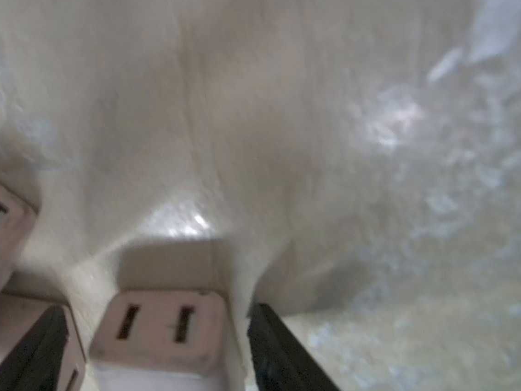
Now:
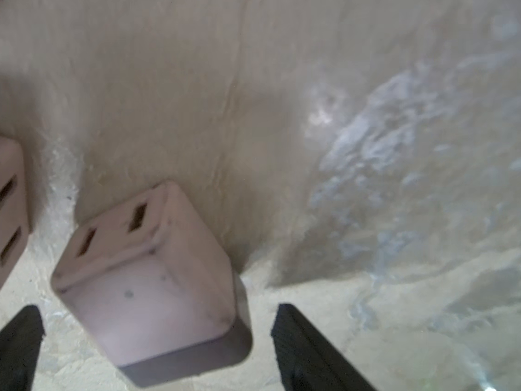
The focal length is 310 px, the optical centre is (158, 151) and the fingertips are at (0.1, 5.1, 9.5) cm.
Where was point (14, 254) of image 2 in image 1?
out of view
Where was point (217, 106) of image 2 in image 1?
[207, 262]
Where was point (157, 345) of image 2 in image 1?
out of view
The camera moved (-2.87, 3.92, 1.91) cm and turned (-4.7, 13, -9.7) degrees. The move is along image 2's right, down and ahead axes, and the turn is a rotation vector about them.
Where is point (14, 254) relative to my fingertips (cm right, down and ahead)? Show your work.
Same point in image 1: out of view, so can't triangulate
Depth ~ 9.6 cm
Right of the camera ~ -4.5 cm
Down from the camera ~ 3.0 cm
Offset = (right, down, depth) - fingertips = (-4.5, 3.0, 9.6) - (0.1, 5.1, 9.5) = (-4.6, -2.1, 0.1) cm
Would closing now pinch that exact spot? no
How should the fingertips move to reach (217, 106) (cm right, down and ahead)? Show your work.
Same point in image 1: (207, 262)
Lens distortion: small, but non-square pixels can throw off triangulation
Depth ~ 8.2 cm
Right of the camera = (x - centre x) * depth / focal length = (217 - 158) * 8.2 / 310 = 1.6 cm
Down from the camera = (y - centre y) * depth / focal length = (106 - 151) * 8.2 / 310 = -1.2 cm
Offset = (right, down, depth) - fingertips = (1.6, -1.2, 8.2) - (0.1, 5.1, 9.5) = (1.5, -6.3, -1.3) cm
Would closing now pinch that exact spot? no
